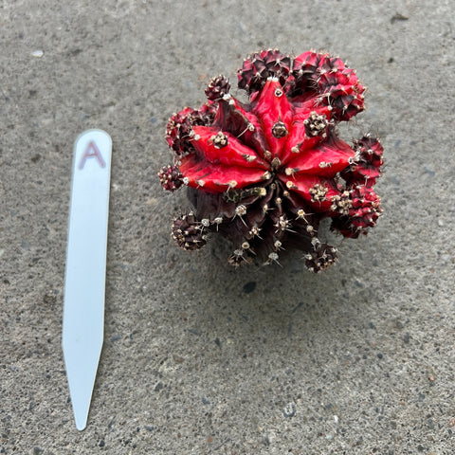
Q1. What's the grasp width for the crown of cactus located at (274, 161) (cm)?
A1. approximately 8.7cm

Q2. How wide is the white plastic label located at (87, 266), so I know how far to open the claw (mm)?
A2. approximately 16mm

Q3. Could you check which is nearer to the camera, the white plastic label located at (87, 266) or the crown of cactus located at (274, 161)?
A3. the crown of cactus

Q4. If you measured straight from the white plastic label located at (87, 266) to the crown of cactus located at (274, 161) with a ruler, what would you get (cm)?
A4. approximately 10.5cm

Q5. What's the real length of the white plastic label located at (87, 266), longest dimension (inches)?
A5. approximately 5.1in

